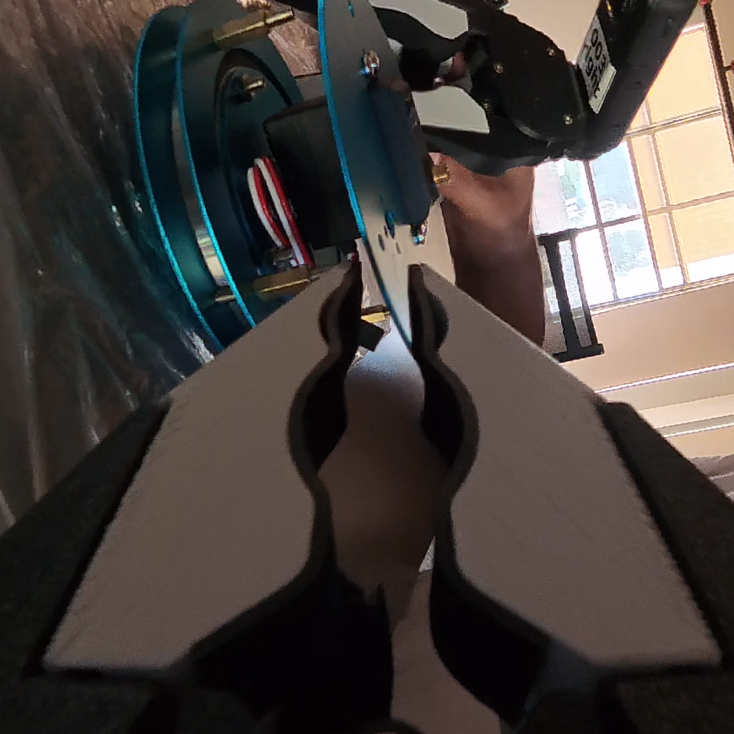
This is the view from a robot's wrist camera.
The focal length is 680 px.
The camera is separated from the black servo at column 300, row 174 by 17 cm.
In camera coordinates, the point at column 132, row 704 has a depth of 6 cm.
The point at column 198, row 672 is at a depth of 7 cm.
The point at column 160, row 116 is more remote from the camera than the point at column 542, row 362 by 6 cm.
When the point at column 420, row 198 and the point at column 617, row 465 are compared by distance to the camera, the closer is the point at column 617, row 465.
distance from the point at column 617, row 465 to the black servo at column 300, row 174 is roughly 12 cm
